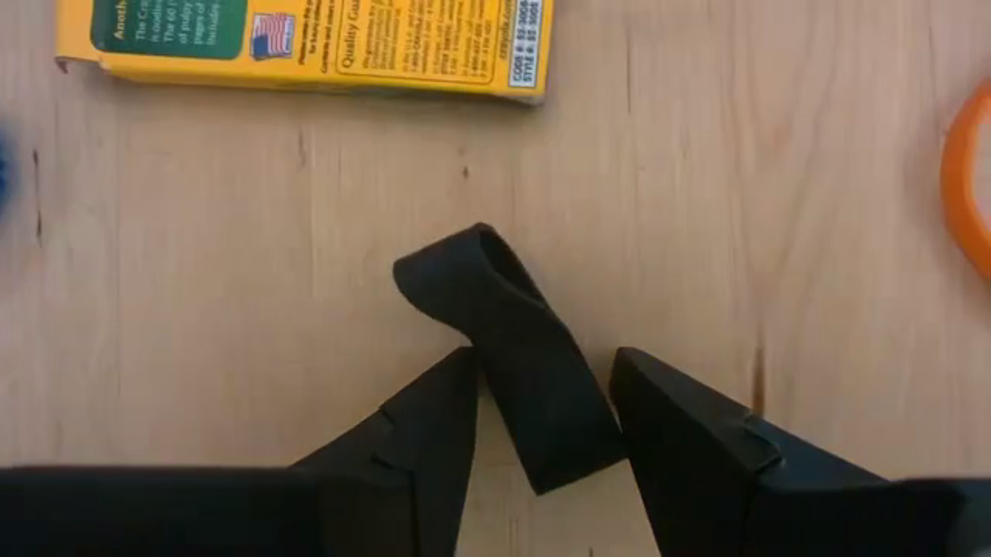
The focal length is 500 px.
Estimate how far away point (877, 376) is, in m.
0.103
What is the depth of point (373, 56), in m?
0.100
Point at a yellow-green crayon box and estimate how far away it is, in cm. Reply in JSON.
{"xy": [312, 45], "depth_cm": 10.0}
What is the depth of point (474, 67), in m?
0.099
